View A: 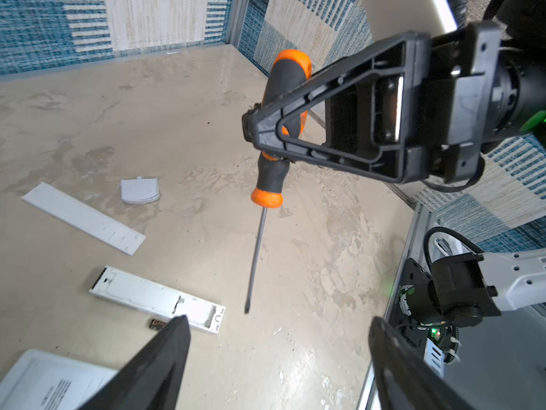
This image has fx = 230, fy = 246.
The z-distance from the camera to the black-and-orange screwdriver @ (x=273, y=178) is 132 mm.
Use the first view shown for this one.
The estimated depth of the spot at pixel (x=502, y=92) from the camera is 127 mm.
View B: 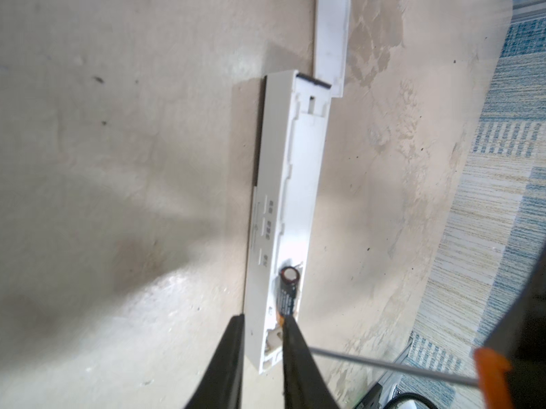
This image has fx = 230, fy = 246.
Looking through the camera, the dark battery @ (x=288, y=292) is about 124 mm away.
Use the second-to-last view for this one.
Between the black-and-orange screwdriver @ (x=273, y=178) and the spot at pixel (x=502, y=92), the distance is 140 mm.
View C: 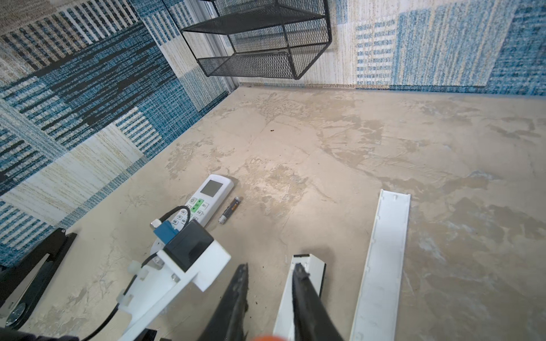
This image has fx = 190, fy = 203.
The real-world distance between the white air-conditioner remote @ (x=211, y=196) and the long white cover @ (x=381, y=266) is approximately 238 mm.
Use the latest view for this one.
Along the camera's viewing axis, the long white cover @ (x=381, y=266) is 182 mm out.
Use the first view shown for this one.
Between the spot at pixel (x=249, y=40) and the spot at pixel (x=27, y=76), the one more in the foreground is the spot at pixel (x=27, y=76).
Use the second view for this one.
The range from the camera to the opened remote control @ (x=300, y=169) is 110 mm.
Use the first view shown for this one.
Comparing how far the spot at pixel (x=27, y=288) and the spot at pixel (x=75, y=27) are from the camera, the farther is the spot at pixel (x=75, y=27).
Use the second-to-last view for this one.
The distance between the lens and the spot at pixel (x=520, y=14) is 492 mm.
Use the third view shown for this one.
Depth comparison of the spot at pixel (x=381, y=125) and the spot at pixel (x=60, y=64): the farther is the spot at pixel (x=60, y=64).
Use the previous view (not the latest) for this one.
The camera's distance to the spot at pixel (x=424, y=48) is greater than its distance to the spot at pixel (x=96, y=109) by 161 mm.
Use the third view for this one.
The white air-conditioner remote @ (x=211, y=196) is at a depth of 306 mm.
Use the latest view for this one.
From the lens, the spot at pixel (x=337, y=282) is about 187 mm away.
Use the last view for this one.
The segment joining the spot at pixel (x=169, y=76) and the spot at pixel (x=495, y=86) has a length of 707 mm.
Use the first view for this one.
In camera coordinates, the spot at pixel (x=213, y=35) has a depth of 675 mm.
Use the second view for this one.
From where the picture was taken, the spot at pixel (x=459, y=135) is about 421 mm away.
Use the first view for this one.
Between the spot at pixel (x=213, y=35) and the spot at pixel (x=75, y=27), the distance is 355 mm.
